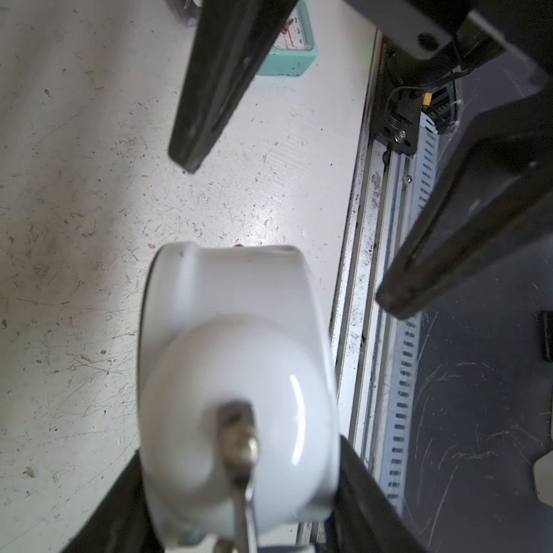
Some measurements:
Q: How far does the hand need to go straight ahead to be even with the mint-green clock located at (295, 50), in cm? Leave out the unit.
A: 28.8
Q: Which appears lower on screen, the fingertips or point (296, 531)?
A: point (296, 531)
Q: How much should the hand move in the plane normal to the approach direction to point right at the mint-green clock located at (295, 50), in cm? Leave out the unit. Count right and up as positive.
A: 4.7, 13.5
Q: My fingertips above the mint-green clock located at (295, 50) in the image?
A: no
